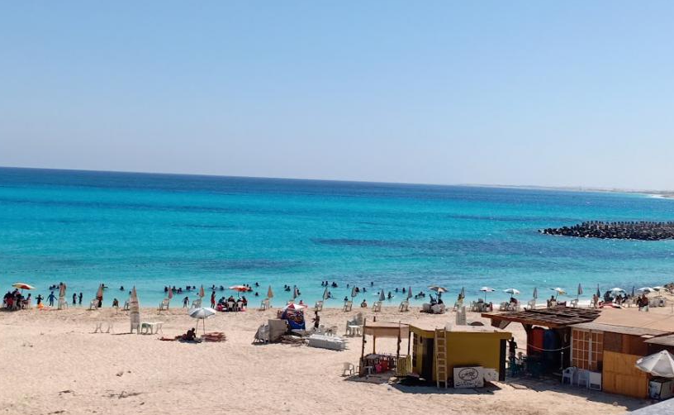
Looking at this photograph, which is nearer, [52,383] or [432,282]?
[52,383]

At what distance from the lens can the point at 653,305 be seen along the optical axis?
3719cm

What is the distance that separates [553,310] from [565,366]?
2.48 m

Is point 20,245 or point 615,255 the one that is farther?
point 615,255

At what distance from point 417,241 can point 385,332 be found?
52384 mm

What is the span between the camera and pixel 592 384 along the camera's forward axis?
18593mm

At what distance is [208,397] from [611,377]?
1020 centimetres

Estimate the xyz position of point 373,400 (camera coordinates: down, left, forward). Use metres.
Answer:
(4.54, -0.85, 16.62)

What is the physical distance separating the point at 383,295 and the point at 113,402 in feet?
78.5

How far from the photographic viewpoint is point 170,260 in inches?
1924

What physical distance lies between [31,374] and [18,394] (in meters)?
2.04

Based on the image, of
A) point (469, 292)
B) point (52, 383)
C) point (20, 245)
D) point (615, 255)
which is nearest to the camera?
point (52, 383)

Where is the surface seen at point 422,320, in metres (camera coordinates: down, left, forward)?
(4.87, -3.67, 30.50)

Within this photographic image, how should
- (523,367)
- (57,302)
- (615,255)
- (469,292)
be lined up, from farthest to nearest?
1. (615,255)
2. (469,292)
3. (57,302)
4. (523,367)

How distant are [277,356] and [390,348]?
4554 millimetres

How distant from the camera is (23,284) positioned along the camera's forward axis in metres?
32.2

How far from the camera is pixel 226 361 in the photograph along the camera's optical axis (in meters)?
20.4

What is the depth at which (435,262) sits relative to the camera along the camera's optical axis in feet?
182

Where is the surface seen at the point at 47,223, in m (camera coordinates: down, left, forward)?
(1.72, 30.70, 72.38)

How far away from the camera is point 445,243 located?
71498 millimetres

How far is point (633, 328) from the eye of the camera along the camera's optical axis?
18.4 m

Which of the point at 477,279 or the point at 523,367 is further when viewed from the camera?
the point at 477,279

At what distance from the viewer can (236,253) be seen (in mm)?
55780
